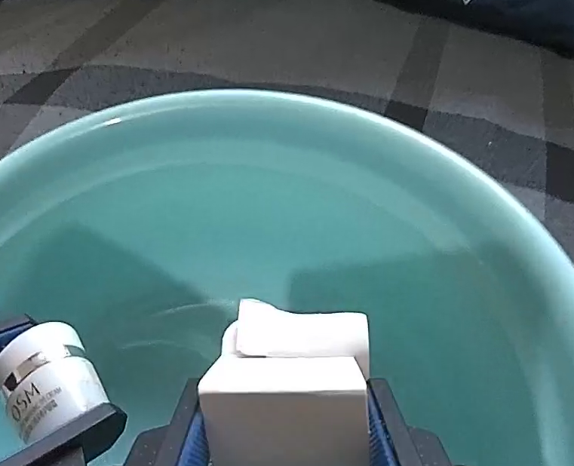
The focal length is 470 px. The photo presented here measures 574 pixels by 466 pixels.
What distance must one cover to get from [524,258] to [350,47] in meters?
0.275

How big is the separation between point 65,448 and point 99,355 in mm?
112

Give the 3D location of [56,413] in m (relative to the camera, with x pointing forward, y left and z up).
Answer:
(0.118, 0.069, -0.052)

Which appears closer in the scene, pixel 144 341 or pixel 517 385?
pixel 517 385

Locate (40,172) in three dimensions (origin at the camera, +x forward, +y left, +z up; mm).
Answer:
(176, 104, 27)

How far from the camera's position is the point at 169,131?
18.4 cm

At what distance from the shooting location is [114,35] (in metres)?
0.399

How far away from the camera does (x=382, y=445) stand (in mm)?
89

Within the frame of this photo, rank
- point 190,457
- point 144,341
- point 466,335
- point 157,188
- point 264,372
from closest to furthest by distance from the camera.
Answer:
point 190,457 → point 264,372 → point 466,335 → point 157,188 → point 144,341

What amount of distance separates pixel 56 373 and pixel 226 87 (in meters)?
0.254

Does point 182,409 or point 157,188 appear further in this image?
point 157,188

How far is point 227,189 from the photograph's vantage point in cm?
19.4

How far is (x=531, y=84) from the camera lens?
323mm

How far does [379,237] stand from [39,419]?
135 millimetres

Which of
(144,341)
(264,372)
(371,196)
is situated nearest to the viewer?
(264,372)

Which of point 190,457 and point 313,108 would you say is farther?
point 313,108

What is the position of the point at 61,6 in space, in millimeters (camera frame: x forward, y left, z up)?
(475, 276, 286)

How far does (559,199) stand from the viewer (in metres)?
0.254

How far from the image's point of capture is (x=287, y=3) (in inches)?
16.01

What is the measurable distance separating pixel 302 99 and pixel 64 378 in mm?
130

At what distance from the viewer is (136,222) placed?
0.199 meters

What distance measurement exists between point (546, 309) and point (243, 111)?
0.430 ft

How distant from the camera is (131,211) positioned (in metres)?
0.196
